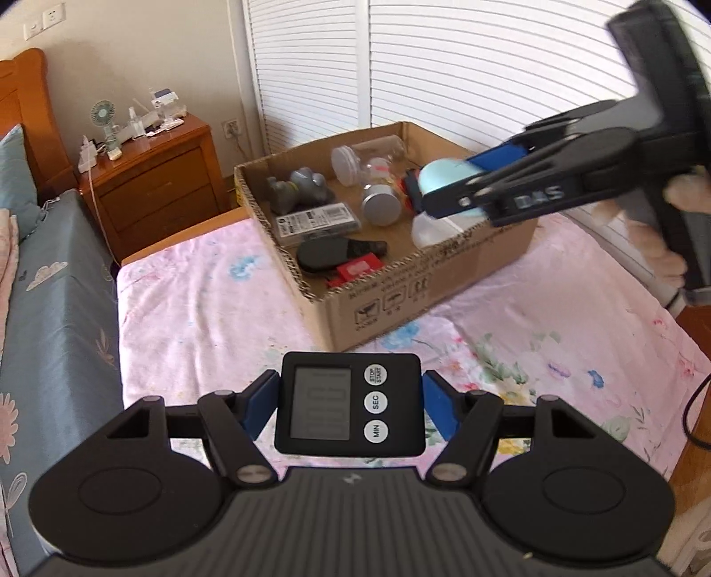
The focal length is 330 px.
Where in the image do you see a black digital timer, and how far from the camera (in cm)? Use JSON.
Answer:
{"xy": [348, 404], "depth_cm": 14.0}

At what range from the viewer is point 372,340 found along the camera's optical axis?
10.93 inches

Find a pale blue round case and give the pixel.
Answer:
(446, 175)

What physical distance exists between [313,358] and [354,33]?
2.790ft

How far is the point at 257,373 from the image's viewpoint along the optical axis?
0.263 m

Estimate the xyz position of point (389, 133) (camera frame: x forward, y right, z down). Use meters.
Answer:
(0.428, 0.054, -0.233)

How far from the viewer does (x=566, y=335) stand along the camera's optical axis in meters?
0.267

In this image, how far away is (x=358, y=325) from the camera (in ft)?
0.818

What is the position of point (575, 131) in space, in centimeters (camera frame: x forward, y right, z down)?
(13.5, 12.5, -9.3)

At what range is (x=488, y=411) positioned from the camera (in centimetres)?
8.6

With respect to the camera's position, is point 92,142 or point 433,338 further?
point 92,142

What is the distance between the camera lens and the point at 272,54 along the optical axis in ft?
3.218

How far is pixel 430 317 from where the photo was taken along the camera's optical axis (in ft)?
0.953

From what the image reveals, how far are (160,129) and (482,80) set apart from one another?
1.033m

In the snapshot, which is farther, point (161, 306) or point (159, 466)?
point (161, 306)

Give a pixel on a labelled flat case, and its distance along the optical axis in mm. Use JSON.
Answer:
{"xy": [317, 222], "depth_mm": 338}

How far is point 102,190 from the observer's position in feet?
2.523

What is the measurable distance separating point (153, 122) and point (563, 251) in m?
1.311

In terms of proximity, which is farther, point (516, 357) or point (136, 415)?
point (516, 357)

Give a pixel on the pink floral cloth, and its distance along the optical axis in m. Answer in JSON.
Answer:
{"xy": [199, 293], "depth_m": 0.323}

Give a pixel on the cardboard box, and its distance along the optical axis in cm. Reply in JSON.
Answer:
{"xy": [400, 310], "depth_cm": 26.7}

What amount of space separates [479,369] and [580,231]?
27.1cm

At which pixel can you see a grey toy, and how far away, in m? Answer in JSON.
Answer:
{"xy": [299, 188], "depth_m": 0.360}
